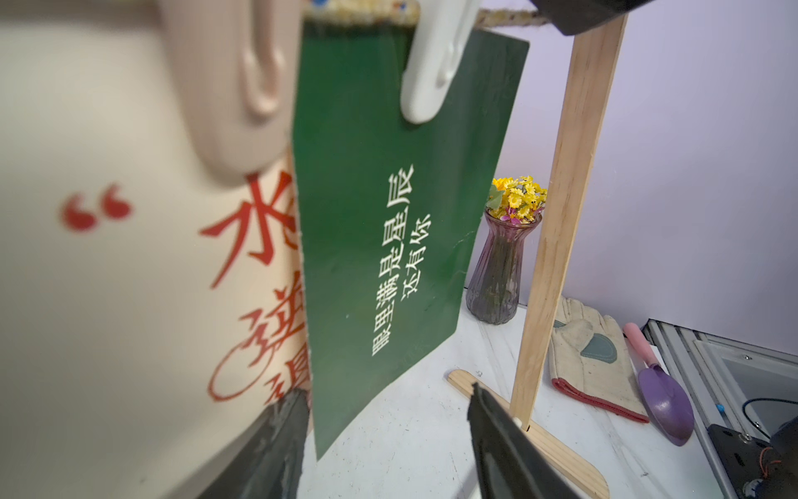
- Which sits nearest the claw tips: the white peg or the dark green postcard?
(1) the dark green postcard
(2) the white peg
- (1)
